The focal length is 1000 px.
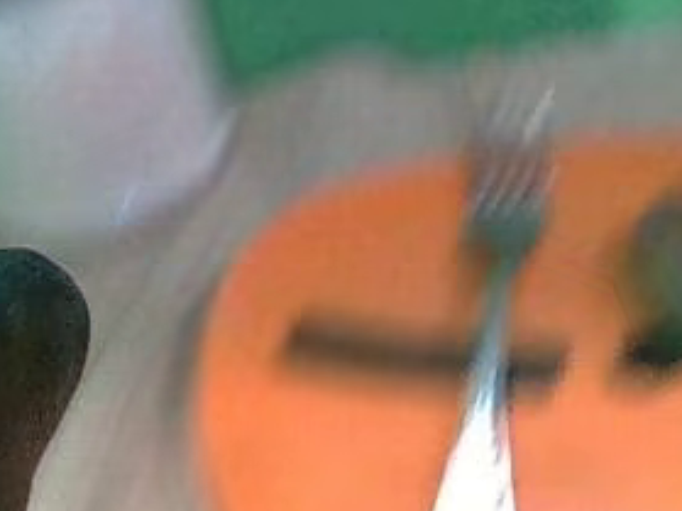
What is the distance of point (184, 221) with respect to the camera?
37.0 centimetres

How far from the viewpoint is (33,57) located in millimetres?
326

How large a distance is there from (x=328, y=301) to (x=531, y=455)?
0.274ft

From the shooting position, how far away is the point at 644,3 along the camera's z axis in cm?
42.7

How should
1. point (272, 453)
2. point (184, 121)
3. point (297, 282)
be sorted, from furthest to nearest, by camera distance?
1. point (184, 121)
2. point (297, 282)
3. point (272, 453)

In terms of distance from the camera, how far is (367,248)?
0.33 metres

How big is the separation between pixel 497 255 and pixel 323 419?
0.08 meters

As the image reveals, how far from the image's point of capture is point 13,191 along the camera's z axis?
357 mm

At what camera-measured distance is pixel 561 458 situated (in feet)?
0.85

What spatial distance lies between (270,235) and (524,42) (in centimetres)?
16.7

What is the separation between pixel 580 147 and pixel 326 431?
153mm

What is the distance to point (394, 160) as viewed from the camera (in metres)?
0.38

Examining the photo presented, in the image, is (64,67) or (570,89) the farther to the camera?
(570,89)

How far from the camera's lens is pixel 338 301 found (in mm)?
314

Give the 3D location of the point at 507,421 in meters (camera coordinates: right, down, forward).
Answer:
(0.044, 0.044, 0.270)

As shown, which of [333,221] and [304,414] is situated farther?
[333,221]

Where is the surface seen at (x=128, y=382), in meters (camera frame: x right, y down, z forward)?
(-0.066, 0.039, 0.305)

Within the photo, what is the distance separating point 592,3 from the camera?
1.397 feet

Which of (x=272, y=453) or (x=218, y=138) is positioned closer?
(x=272, y=453)

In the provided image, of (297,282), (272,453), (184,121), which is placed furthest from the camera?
(184,121)

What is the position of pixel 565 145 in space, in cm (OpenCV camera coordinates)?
(8.1, -4.0, 36.3)

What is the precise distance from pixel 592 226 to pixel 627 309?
40 mm

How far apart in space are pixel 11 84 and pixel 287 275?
0.372ft
